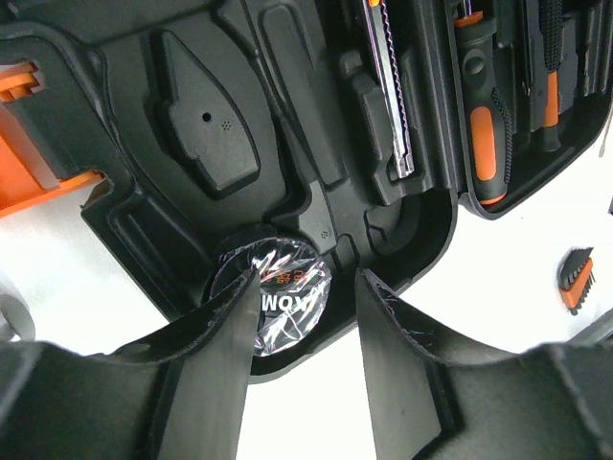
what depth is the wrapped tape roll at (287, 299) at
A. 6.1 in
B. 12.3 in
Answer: A. 6.1 in
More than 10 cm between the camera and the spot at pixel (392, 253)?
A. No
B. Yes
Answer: B. Yes
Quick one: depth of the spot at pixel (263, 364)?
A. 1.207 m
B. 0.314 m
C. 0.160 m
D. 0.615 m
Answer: C. 0.160 m
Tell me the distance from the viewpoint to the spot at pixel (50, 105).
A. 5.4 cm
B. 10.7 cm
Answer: B. 10.7 cm
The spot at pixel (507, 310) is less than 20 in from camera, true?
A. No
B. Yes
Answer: B. Yes
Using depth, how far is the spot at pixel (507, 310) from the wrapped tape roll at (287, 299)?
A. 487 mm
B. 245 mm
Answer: B. 245 mm
